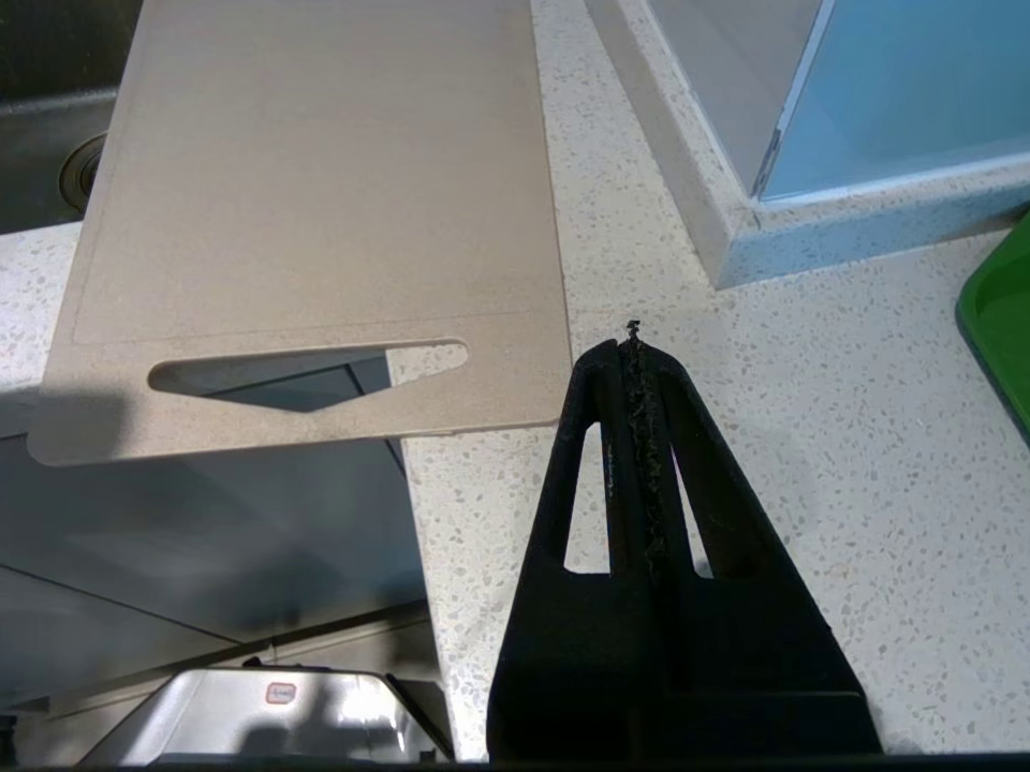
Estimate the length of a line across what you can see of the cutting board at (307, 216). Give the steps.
Physical size: about 25.1 cm
Edges: (81, 235), (551, 197)
Size in pixels = sqrt((551 - 81)^2 + (235 - 197)^2) = 472 px
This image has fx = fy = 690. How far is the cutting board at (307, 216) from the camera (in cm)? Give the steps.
Depth = focal length * physical size / size in pixels = 690 * 25.1 / 472 = 36.7 cm
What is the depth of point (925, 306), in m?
0.372
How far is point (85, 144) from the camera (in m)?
0.660
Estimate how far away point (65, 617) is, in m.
0.636
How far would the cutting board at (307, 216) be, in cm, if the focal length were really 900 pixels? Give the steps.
Depth = focal length * physical size / size in pixels = 900 * 25.1 / 472 = 47.9 cm
